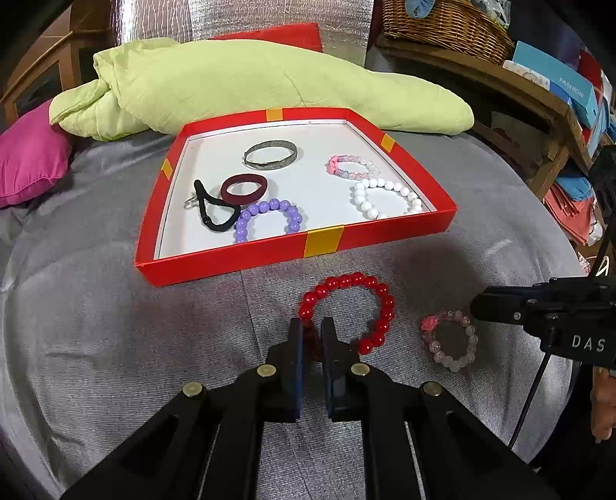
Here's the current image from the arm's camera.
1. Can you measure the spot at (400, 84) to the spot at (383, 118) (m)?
I get 0.10 metres.
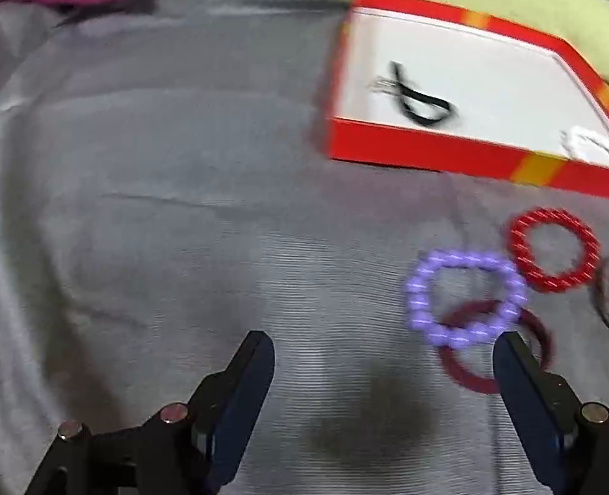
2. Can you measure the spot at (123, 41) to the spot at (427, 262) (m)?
I get 0.40 metres.
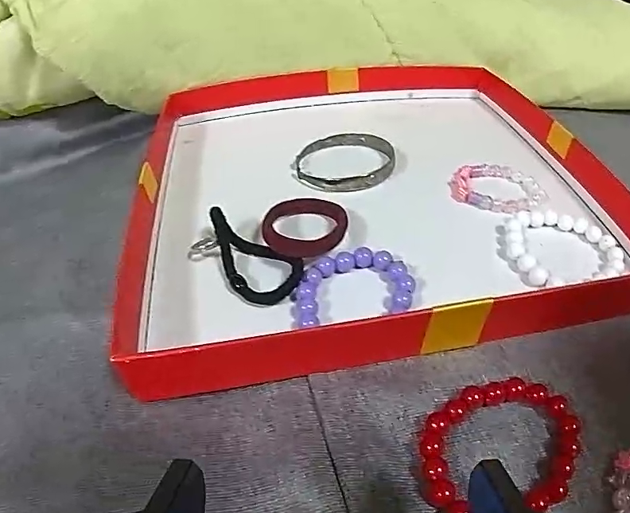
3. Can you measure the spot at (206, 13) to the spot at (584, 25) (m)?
I get 0.34 metres.
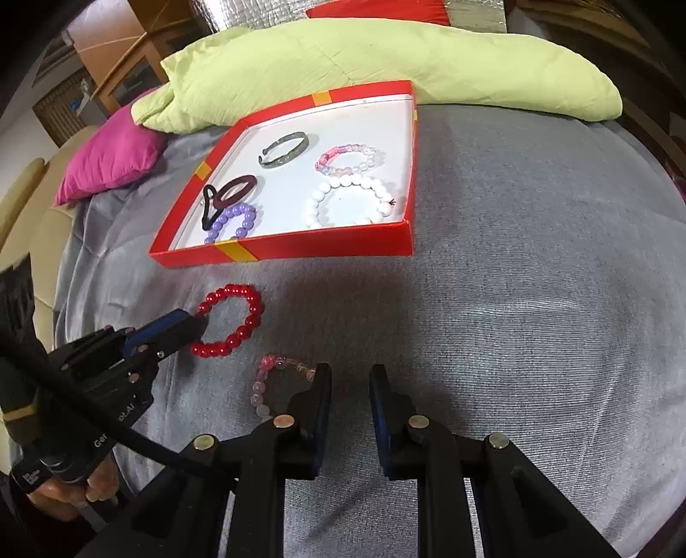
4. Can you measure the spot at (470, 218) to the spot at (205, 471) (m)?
I get 0.19 metres.
